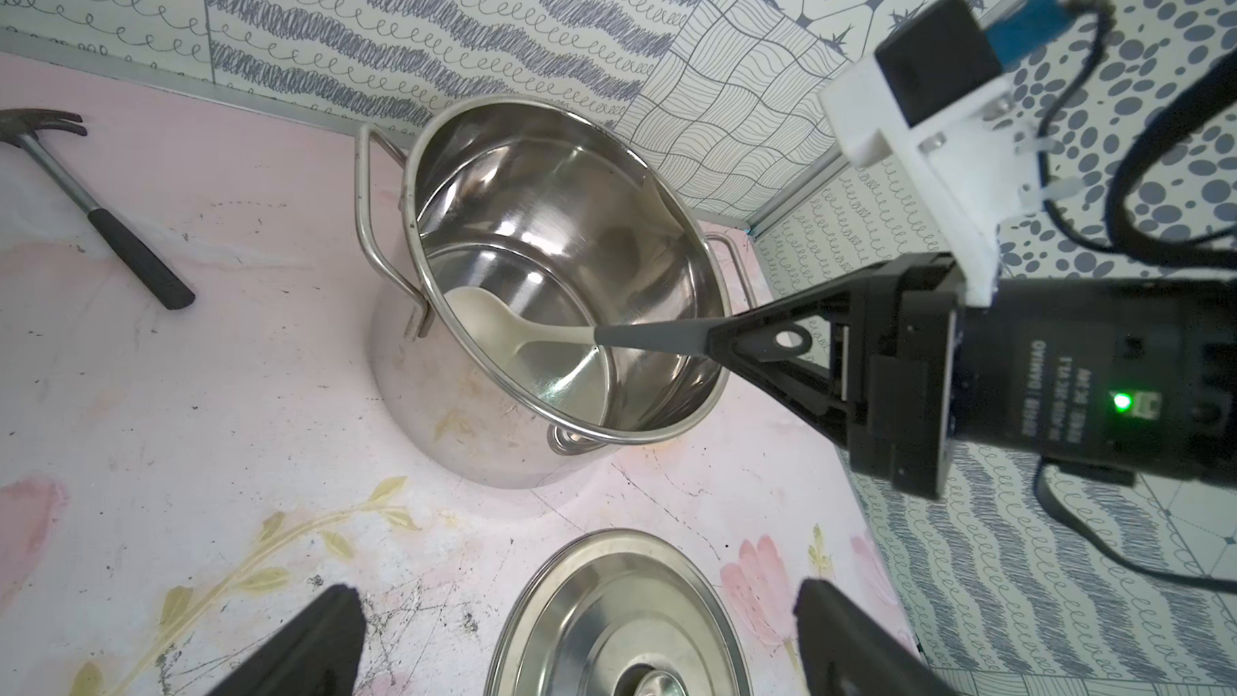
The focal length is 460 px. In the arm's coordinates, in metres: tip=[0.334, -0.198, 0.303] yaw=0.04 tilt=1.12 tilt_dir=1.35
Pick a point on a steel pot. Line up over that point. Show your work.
Steel pot: at (539, 215)
Going straight down, the gripper lands at: (374, 652)
Gap right in the picture: about 0.064 m
Gap up in the picture: about 0.351 m
Picture right, in the arm's axes = (cos(yaw), sin(yaw)) = (cos(0.04), sin(0.04)) = (0.999, 0.040)
Picture up, in the arm's axes = (-sin(yaw), cos(yaw)) = (-0.040, 0.999)
Move = gap right * picture right + gap up * picture up = 0.064 * (0.999, 0.040) + 0.351 * (-0.040, 0.999) = (0.050, 0.353) m
New position = tip + move = (0.334, -0.198) + (0.050, 0.353) = (0.384, 0.155) m
Length of the move = sqrt(0.050^2 + 0.353^2) = 0.357 m
Lined up to begin with (within 0.02 m)? 0.357 >= 0.02, so no
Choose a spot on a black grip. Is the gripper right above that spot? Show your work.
Black grip: at (147, 265)
Going straight down, the gripper lands at: (374, 652)
Gap right in the picture: about -0.203 m
Gap up in the picture: about 0.209 m
Picture right, in the arm's axes = (cos(yaw), sin(yaw)) = (cos(0.04), sin(0.04)) = (0.999, 0.040)
Picture up, in the arm's axes = (-sin(yaw), cos(yaw)) = (-0.040, 0.999)
Move = gap right * picture right + gap up * picture up = -0.203 * (0.999, 0.040) + 0.209 * (-0.040, 0.999) = (-0.211, 0.201) m
New position = tip + move = (0.334, -0.198) + (-0.211, 0.201) = (0.123, 0.003) m
Length of the move = sqrt((-0.211)^2 + 0.201^2) = 0.291 m
Lined up (within 0.02 m)? 0.291 >= 0.02, so no
